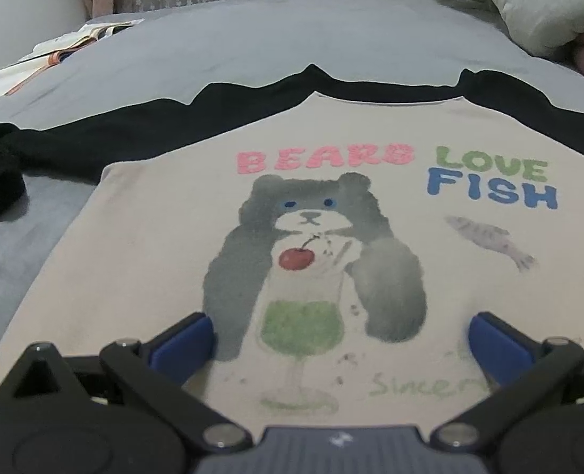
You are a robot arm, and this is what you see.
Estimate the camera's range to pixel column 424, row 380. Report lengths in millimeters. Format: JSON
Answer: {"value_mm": 126}
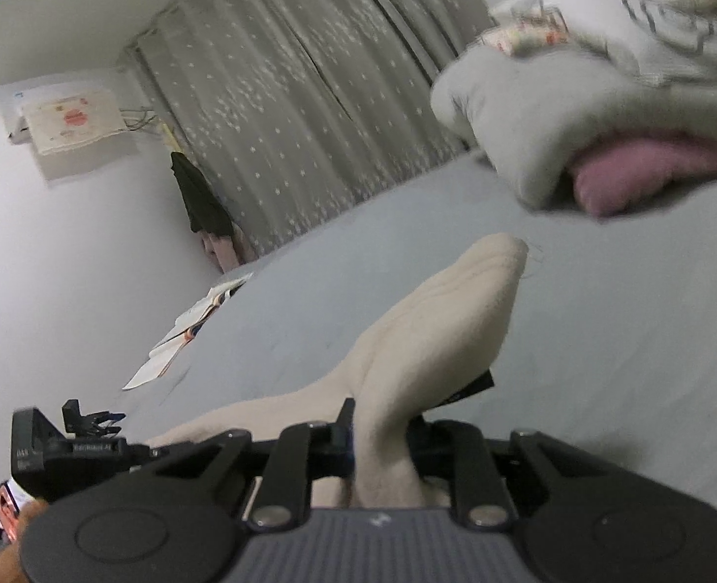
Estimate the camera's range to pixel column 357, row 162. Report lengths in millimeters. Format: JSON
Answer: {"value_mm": 2287}
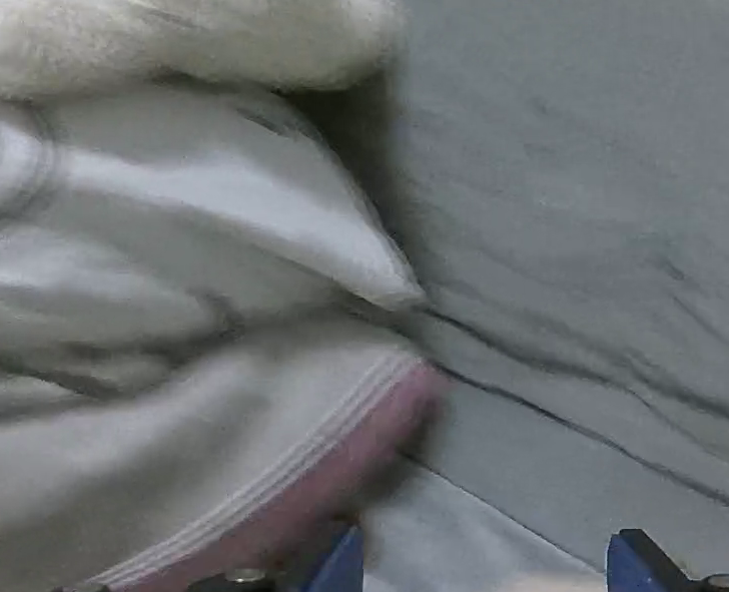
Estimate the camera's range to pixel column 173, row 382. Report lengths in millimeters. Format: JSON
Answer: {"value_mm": 330}
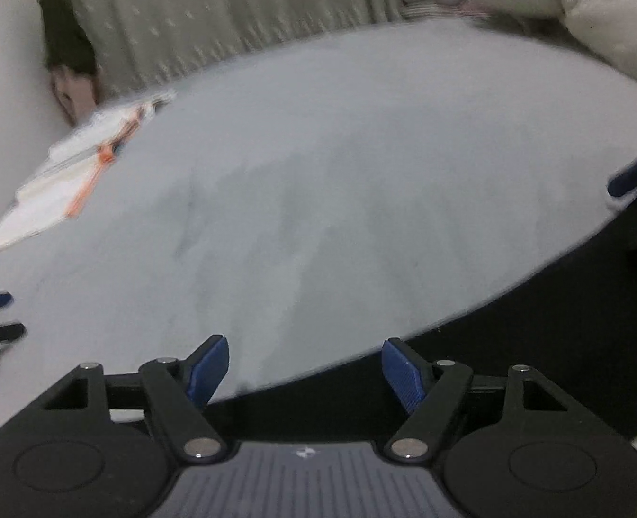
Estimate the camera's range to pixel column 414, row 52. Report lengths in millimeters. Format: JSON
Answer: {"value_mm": 624}
